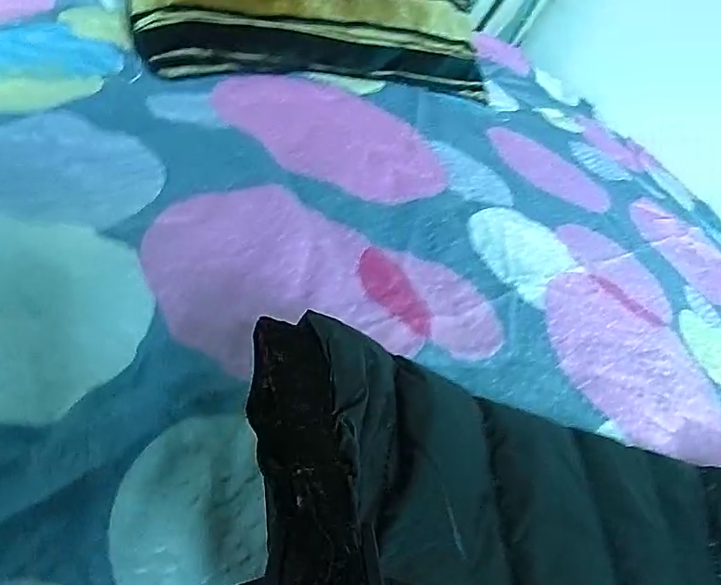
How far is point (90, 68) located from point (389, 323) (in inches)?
10.11

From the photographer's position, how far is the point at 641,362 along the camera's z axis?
318 mm

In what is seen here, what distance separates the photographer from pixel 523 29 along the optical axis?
34.27 inches

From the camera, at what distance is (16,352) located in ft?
0.471

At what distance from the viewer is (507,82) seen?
712 millimetres

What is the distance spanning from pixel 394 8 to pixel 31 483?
50.9 cm

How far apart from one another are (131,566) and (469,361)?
163 millimetres

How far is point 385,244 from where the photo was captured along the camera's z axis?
0.289 metres

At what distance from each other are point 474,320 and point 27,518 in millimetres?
211

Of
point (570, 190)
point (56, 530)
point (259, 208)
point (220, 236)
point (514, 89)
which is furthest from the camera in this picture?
point (514, 89)

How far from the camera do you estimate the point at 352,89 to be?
46.4 centimetres

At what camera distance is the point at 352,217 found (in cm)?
29.8

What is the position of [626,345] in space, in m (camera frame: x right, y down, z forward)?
(0.163, 0.027, 0.324)

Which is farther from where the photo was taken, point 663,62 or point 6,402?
point 663,62

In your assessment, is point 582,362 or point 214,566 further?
point 582,362

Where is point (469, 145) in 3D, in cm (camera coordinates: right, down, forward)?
(9.2, -12.7, 47.3)

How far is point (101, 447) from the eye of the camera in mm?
137
